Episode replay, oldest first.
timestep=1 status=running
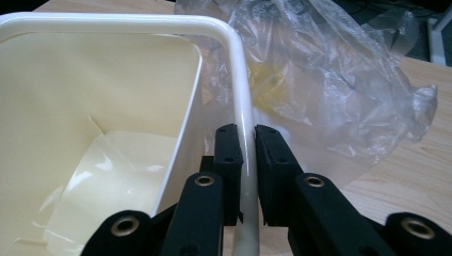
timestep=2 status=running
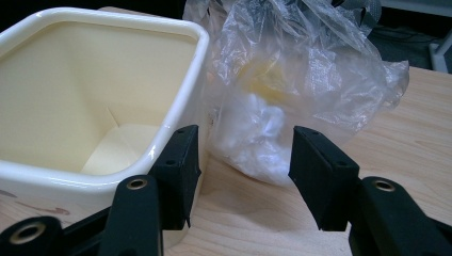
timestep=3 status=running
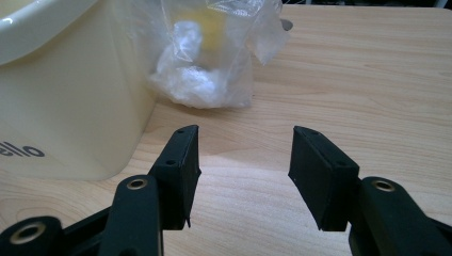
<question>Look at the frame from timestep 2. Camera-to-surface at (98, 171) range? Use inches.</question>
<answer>10.7 in.</answer>
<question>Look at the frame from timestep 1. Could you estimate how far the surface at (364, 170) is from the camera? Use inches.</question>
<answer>6.0 in.</answer>
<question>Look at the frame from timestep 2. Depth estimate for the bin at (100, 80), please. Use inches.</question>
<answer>10.2 in.</answer>
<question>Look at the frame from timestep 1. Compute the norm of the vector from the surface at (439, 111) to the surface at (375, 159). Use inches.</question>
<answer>10.0 in.</answer>
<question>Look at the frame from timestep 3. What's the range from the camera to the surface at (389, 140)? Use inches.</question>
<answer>8.4 in.</answer>
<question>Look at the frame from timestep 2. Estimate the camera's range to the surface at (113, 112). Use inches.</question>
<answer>11.6 in.</answer>
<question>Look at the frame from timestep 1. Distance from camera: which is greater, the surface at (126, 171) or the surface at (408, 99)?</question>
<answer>The surface at (126, 171).</answer>
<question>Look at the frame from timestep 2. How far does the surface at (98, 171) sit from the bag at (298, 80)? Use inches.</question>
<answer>9.6 in.</answer>
